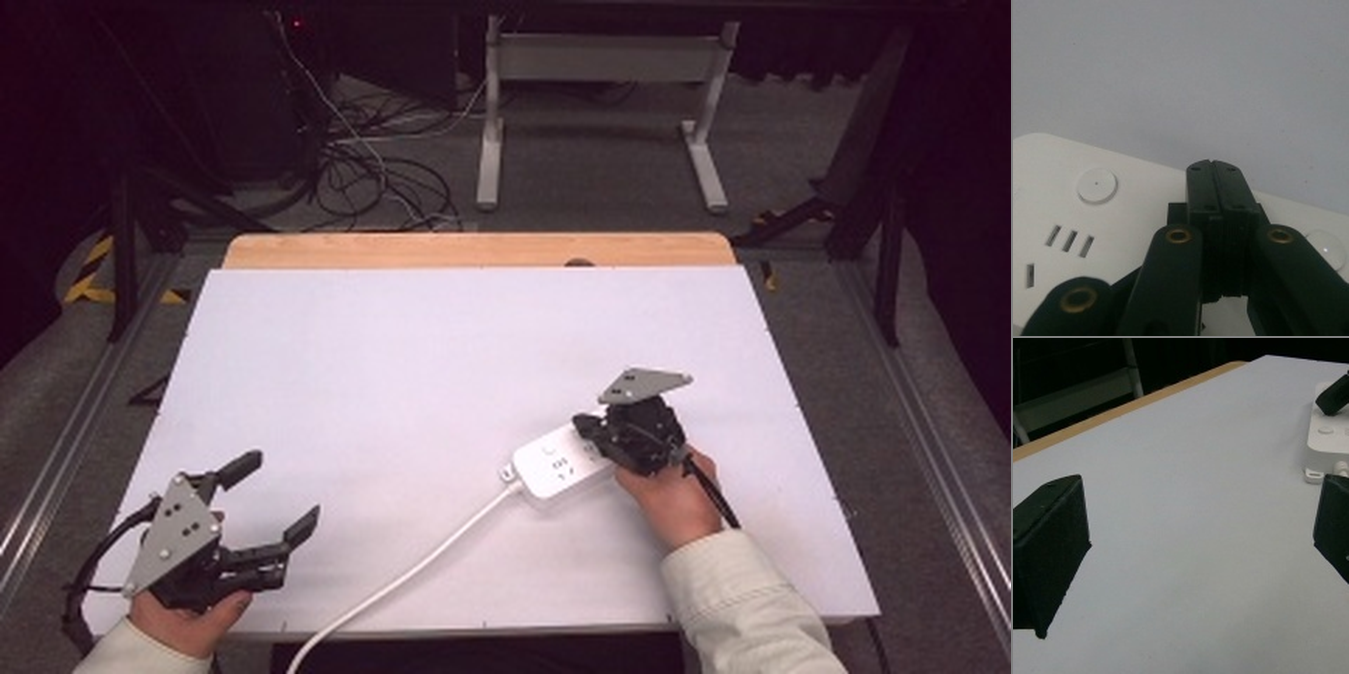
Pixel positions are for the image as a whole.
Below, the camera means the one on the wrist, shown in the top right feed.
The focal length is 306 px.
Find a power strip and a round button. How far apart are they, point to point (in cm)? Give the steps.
Power strip: pixel (1020, 224), depth: about 10.6 cm
Round button: pixel (1096, 185), depth: about 11.3 cm
Offset across the image: about 2.8 cm
Depth offset = 11.3 - 10.6 = 0.7 cm
Total distance = sqrt(offset across the image^2 + depth offset^2) = sqrt(2.8^2 + 0.7^2) = 2.9 cm
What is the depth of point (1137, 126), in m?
0.170
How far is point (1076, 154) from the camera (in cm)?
12.2
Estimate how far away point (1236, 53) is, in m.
0.204
